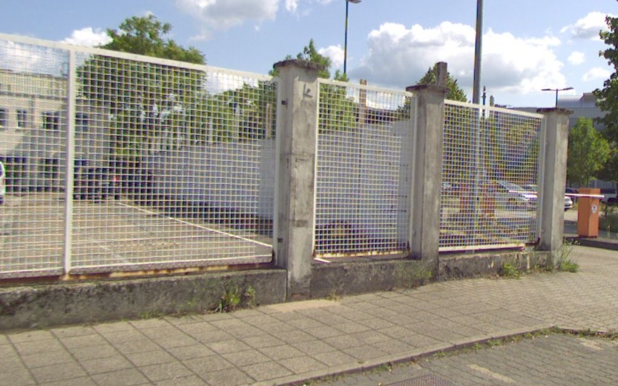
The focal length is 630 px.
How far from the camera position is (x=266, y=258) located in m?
6.59

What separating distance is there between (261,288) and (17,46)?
2.95m

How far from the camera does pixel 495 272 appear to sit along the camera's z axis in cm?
837

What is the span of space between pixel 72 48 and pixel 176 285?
2150 mm

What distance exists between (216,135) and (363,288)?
237cm

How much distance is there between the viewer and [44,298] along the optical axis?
5339 mm

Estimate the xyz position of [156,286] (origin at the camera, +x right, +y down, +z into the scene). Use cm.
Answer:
(-134, 81, 583)

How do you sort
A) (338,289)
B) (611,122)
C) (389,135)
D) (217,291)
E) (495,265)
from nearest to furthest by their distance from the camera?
(217,291), (338,289), (389,135), (495,265), (611,122)

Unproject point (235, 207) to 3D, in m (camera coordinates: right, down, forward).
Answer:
(-0.71, 0.14, 6.38)

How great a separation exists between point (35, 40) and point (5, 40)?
8.1 inches

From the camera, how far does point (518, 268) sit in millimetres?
8623

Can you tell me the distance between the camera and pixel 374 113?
287 inches

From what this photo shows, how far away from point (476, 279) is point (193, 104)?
4256 mm

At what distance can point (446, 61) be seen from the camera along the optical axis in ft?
39.2

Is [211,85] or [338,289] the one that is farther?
[338,289]

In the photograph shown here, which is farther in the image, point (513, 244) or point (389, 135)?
point (513, 244)

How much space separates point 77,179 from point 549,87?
41.6 m

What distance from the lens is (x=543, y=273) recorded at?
8.67 meters

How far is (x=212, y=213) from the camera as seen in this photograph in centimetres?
615

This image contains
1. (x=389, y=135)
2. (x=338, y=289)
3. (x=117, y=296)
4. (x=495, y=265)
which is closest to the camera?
(x=117, y=296)

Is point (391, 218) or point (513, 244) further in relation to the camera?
point (513, 244)

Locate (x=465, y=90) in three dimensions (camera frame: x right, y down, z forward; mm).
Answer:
(8998, -5661, 35366)

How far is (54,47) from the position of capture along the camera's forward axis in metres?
5.45
